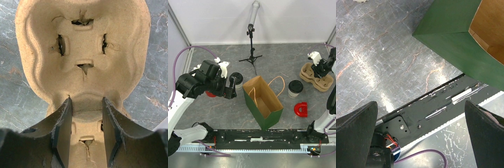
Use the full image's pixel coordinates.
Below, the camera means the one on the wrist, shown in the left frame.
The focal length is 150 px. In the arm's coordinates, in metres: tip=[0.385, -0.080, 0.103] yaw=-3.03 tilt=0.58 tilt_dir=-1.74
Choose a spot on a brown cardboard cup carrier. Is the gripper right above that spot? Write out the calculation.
Brown cardboard cup carrier: pixel (81, 49)
Going straight down, the gripper lands at: (87, 101)
Gap right in the picture ≈ -0.001 m
Gap up in the picture ≈ 0.047 m
Picture right, in the arm's axes = (cos(yaw), sin(yaw)) = (cos(-3.03), sin(-3.03)) = (-0.994, -0.111)
Picture up, in the arm's axes = (-sin(yaw), cos(yaw)) = (0.111, -0.994)
Move = gap right * picture right + gap up * picture up = -0.001 * (-0.994, -0.111) + 0.047 * (0.111, -0.994) = (0.006, -0.047) m
Goal = tip + move = (0.385, -0.080) + (0.006, -0.047) = (0.391, -0.127) m
Length of the move = sqrt(0.006^2 + (-0.047)^2) = 0.047 m
Lined up (within 0.02 m)? 0.047 >= 0.02, so no
